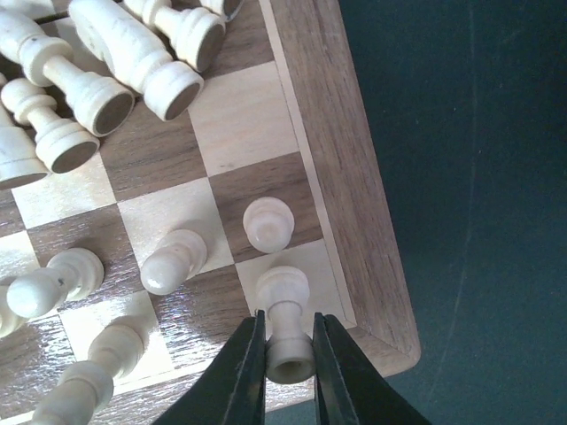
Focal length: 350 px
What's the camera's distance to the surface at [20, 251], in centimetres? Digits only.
11.1

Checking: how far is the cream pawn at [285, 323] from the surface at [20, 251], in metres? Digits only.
0.089

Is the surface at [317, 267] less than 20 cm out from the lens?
yes

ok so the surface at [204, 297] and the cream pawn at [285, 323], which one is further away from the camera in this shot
surface at [204, 297]

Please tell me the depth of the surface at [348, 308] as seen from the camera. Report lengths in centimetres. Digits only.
11.8

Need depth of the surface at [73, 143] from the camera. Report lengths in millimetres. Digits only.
95

